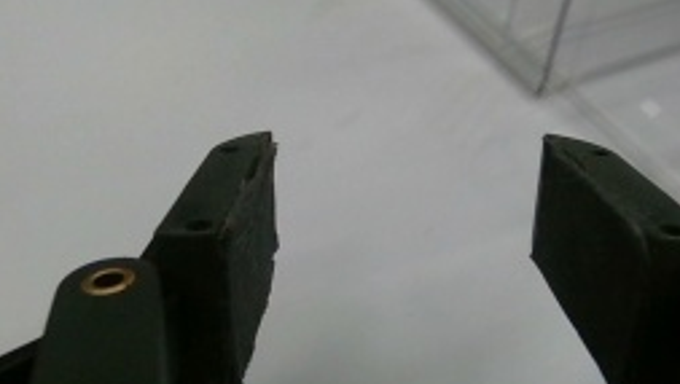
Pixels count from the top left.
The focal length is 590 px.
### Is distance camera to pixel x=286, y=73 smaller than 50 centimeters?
yes

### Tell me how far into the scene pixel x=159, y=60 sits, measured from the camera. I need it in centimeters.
approx. 24.0 centimeters

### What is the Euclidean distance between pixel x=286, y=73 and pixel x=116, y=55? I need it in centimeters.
approx. 7.3 centimeters

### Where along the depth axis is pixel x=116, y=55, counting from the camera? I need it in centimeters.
approx. 24.2 centimeters

